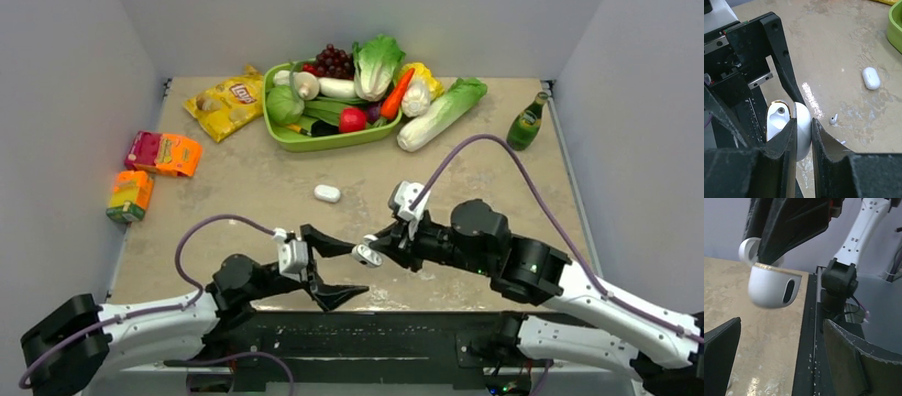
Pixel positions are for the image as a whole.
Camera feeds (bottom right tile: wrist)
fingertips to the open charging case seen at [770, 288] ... 1.9 in
